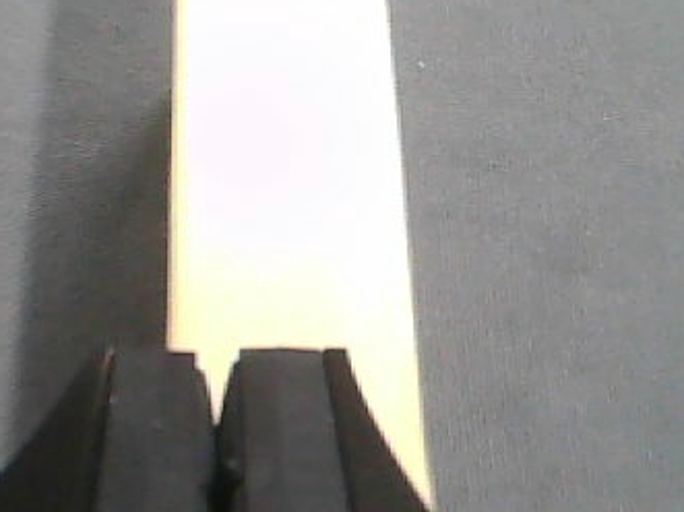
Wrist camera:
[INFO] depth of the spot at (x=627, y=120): 18 in
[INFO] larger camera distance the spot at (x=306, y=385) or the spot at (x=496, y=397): the spot at (x=496, y=397)
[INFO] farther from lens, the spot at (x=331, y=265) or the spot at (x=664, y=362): the spot at (x=664, y=362)
